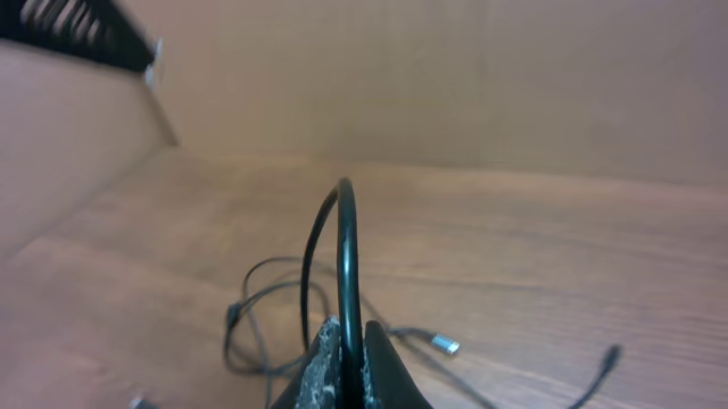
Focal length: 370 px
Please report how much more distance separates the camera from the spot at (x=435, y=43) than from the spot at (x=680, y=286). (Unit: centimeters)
approximately 15.5 centimetres
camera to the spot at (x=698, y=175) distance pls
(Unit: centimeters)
approximately 55.1 centimetres
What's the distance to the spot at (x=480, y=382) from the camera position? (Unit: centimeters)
approximately 39.8 centimetres
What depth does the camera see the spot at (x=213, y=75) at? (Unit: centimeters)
approximately 82.5 centimetres
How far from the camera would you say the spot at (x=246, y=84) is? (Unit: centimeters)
approximately 80.3 centimetres
